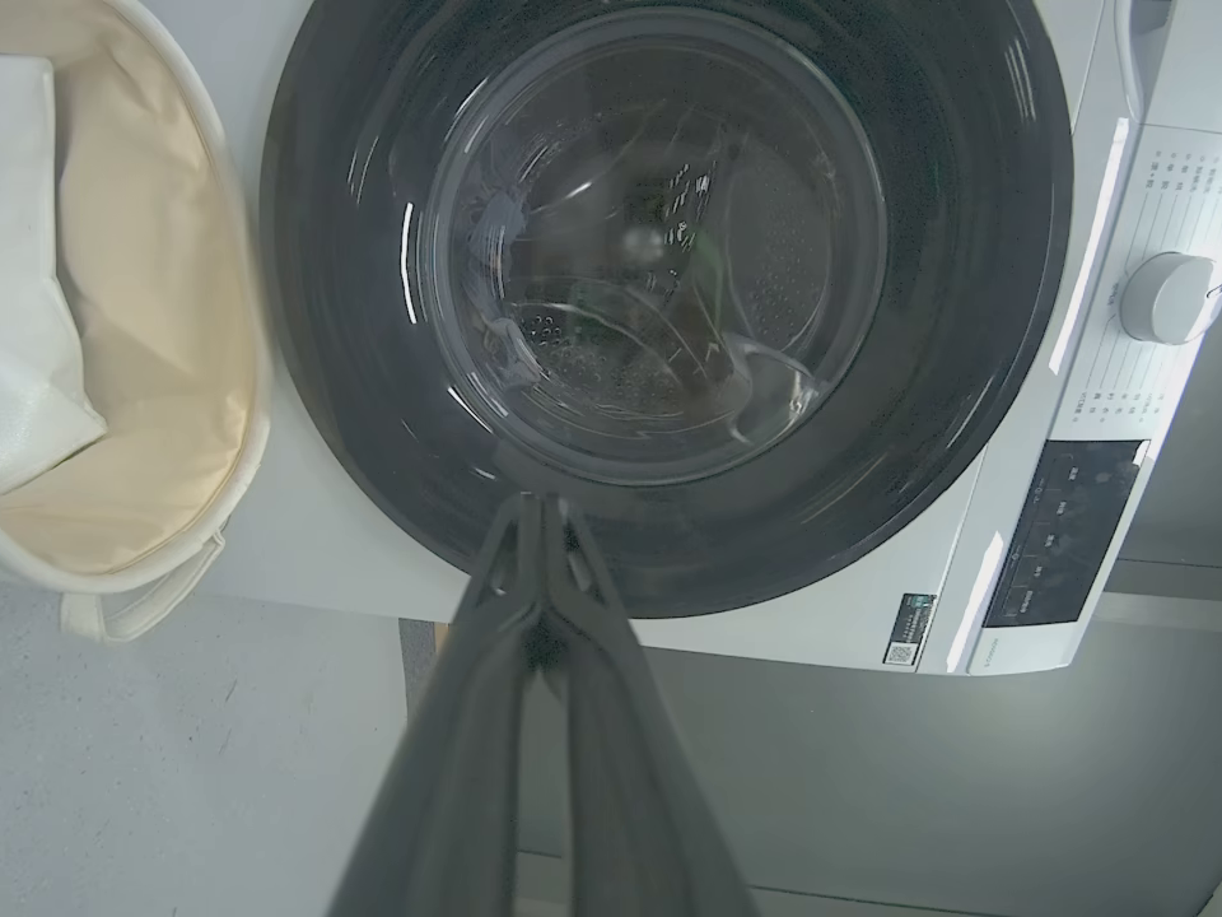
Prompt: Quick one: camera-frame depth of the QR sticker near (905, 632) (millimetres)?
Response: ~498mm

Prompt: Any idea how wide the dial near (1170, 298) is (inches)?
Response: ~2.2in

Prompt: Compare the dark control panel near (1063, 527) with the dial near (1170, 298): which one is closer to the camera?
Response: the dial

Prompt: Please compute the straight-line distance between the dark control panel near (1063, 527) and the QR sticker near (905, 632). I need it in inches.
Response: ~5.4in

